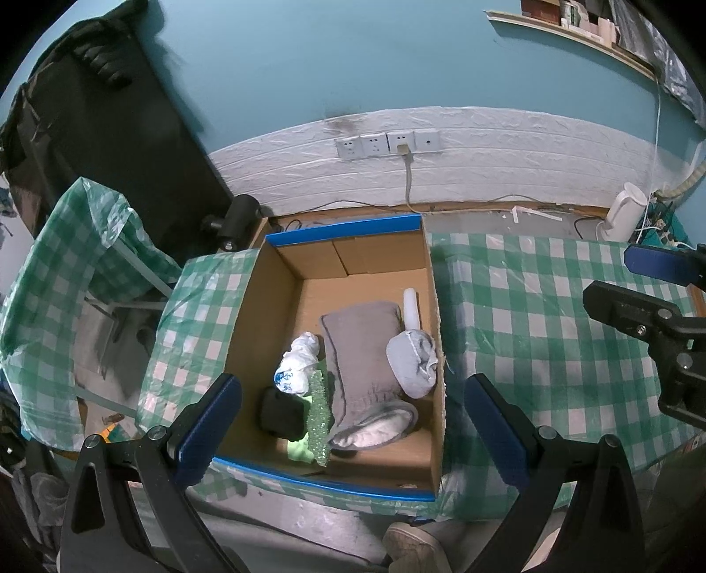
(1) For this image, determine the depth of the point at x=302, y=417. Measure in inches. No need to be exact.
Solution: It's roughly 12in from the lens.
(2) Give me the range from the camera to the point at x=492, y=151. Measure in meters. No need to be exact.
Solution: 0.72m, roughly.
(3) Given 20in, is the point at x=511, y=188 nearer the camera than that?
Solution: No.
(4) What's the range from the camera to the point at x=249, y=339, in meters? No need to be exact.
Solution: Around 0.33m.
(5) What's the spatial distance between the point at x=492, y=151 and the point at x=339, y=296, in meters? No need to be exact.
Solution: roughly 0.75m
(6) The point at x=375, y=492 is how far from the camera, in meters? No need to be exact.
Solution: Depth: 0.18m.
